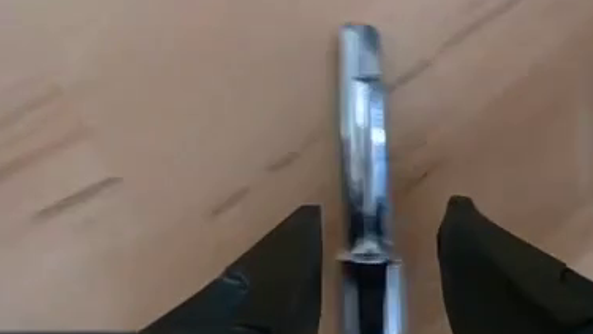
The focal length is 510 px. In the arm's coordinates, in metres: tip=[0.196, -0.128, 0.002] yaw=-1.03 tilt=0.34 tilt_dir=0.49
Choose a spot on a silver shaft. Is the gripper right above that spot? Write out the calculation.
Silver shaft: at (373, 307)
Spot straight below the gripper: (375, 223)
Offset right in the picture ≈ 0.000 m
Offset up in the picture ≈ -0.019 m
Picture right, in the arm's axes = (cos(yaw), sin(yaw)) = (cos(-1.03), sin(-1.03)) = (0.515, -0.857)
Picture up, in the arm's axes = (-sin(yaw), cos(yaw)) = (0.857, 0.515)
Move = offset right × picture right + offset up × picture up = 0.000 × (0.515, -0.857) + (-0.019) × (0.857, 0.515) = (-0.016, -0.010) m
Goal = tip + move = (0.196, -0.128) + (-0.016, -0.010) = (0.180, -0.138) m
Distance to move = √((-0.016)² + (-0.010)²) = 0.019 m
Lined up (within 0.02 m)? 0.019 < 0.02, so yes
